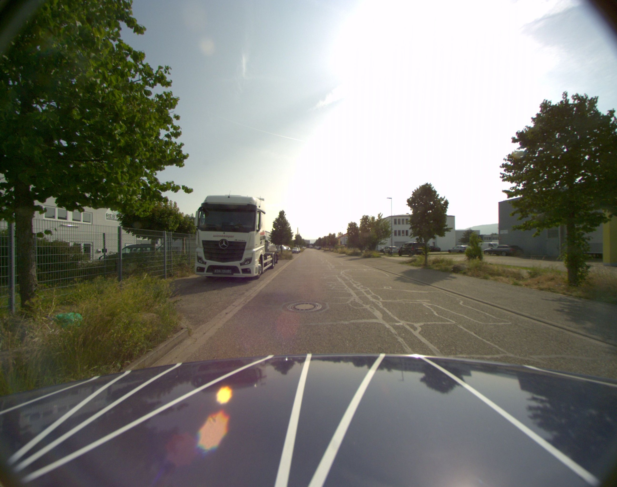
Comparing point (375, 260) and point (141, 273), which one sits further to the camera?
point (375, 260)

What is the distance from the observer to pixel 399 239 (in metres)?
57.7

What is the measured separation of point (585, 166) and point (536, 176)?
1023 millimetres

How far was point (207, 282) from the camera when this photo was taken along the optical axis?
368 inches

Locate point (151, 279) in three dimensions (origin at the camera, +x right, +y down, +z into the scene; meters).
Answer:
(-6.95, 1.46, 9.52)

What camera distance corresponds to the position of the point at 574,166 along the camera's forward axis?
6507 millimetres

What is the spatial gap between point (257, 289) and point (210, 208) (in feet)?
12.5

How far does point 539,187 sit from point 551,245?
1113 inches

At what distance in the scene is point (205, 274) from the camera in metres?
8.56

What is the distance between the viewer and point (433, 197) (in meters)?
14.2

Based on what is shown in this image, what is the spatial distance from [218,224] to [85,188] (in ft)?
21.4

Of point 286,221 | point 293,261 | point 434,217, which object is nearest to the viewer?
point 434,217

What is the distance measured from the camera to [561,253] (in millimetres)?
6923

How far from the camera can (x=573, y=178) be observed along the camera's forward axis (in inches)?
243

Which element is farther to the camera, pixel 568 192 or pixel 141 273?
pixel 141 273

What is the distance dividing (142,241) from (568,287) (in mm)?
17964

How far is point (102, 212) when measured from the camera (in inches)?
125

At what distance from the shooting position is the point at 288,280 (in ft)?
33.7

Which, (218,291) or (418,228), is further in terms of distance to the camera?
(418,228)

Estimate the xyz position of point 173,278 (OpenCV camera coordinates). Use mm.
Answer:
(-6168, 1448, 9784)

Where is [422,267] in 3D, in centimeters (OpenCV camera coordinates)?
(758, 149, 1462)

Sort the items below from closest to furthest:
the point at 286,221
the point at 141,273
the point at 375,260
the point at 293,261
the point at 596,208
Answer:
the point at 596,208
the point at 141,273
the point at 293,261
the point at 375,260
the point at 286,221

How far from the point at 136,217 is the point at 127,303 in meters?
1.25
